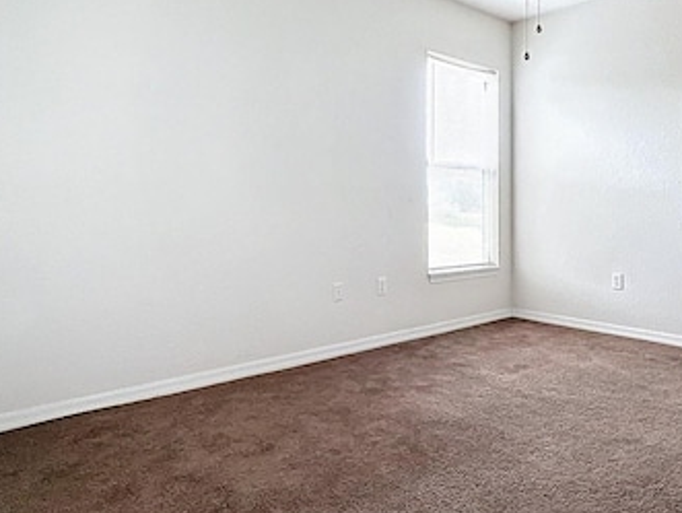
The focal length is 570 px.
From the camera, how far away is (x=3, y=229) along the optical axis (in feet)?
8.80

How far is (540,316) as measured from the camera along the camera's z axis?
15.7ft

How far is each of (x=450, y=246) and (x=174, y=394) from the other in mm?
2392

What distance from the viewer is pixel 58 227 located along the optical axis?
111 inches

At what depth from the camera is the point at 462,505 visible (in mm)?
1923

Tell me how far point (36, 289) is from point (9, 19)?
3.91 ft

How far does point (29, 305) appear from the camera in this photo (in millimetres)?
2777

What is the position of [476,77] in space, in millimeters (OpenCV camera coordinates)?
(1199, -1570, 4727)

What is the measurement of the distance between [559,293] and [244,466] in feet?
10.6

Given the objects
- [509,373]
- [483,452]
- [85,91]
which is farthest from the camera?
[509,373]

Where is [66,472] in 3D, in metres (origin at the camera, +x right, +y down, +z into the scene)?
(-0.98, 0.77, 2.33)

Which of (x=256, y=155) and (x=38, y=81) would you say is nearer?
(x=38, y=81)

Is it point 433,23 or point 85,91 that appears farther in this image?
point 433,23

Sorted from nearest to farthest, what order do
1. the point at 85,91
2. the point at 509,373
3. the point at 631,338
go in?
the point at 85,91 < the point at 509,373 < the point at 631,338

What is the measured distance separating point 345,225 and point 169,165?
47.8 inches

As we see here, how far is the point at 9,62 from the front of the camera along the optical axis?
8.62ft

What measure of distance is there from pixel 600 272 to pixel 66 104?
3.74 m

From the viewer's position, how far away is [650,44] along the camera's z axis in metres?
3.85

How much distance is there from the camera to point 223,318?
3364 millimetres

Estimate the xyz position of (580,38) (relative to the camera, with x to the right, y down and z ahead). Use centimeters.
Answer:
(196, -179, 430)

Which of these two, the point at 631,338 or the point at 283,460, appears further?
the point at 631,338

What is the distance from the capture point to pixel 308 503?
199 cm

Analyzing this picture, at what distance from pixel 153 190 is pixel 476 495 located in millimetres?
2128
